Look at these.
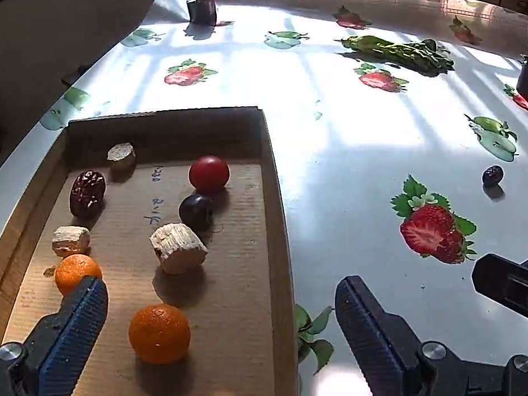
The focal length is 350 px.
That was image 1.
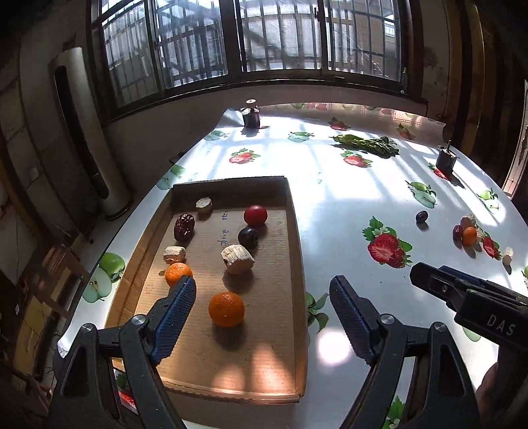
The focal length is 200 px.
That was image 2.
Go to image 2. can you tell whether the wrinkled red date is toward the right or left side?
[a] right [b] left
[b]
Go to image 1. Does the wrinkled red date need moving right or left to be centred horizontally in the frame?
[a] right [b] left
[a]
